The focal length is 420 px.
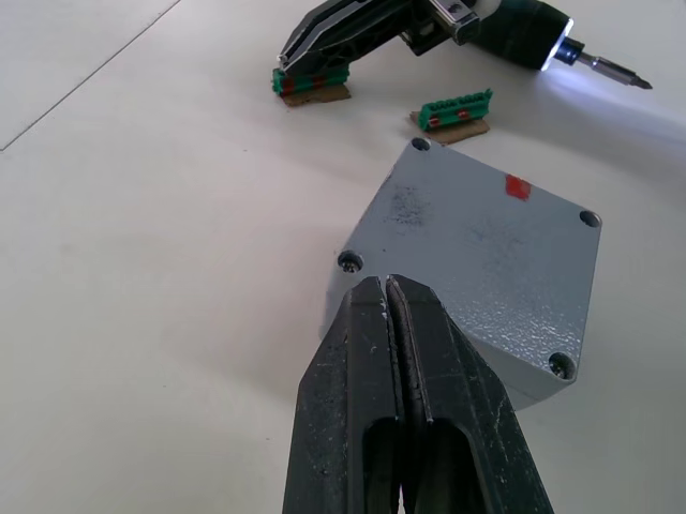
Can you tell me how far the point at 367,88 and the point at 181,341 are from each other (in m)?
0.18

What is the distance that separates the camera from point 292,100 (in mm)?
233

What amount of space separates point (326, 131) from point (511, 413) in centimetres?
19.2

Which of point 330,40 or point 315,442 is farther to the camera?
point 330,40

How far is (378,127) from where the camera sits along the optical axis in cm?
23.3

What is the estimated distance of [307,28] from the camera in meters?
0.22

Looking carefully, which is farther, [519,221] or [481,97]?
[481,97]

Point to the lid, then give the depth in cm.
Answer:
(488, 258), 13.4 cm

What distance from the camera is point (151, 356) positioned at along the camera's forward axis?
0.15 meters

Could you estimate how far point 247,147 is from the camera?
0.701ft

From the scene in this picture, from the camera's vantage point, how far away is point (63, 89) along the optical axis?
0.22 metres

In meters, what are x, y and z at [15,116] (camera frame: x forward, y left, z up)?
(0.205, 0.162, 0.069)

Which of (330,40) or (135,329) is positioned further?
(330,40)

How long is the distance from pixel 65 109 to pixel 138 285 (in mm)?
117

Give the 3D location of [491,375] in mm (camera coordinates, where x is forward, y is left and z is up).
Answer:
(66, -23, -19)

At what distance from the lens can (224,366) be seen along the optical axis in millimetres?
150

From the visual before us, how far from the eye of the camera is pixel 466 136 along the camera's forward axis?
0.784 ft

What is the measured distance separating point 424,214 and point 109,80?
0.20 meters
